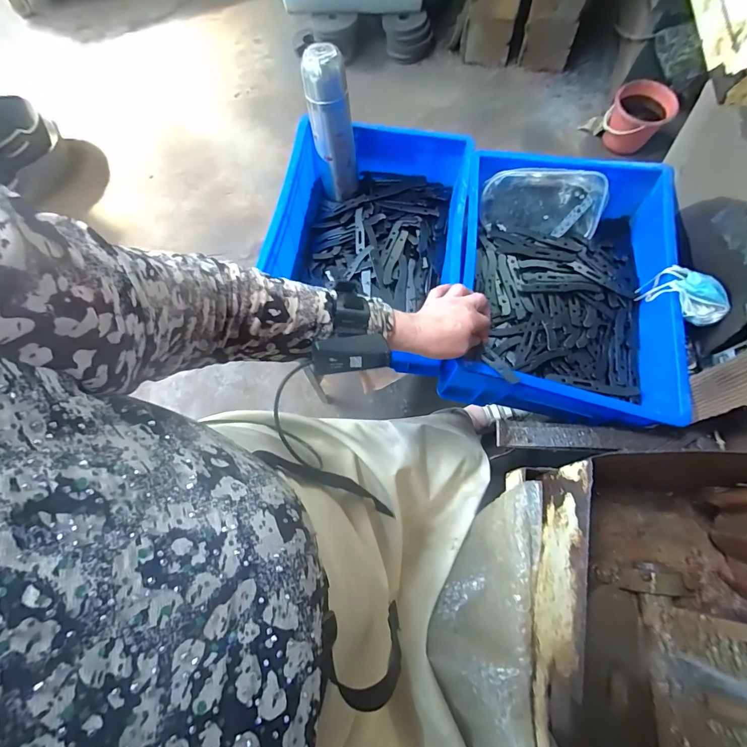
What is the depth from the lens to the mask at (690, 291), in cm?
54.3
